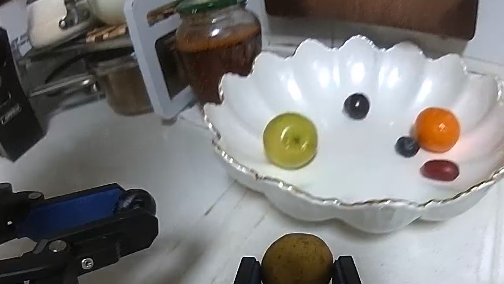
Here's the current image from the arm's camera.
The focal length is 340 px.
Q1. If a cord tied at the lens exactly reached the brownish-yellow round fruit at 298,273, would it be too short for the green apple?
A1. Yes

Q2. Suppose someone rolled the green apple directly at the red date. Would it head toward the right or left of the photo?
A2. Right

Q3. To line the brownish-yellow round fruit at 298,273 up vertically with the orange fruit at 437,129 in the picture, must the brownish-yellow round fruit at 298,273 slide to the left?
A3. No

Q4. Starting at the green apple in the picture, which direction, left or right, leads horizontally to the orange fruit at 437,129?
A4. Right

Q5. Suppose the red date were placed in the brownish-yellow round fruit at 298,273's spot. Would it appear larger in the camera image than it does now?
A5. Yes

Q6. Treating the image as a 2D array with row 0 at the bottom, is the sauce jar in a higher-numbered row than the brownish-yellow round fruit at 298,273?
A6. Yes

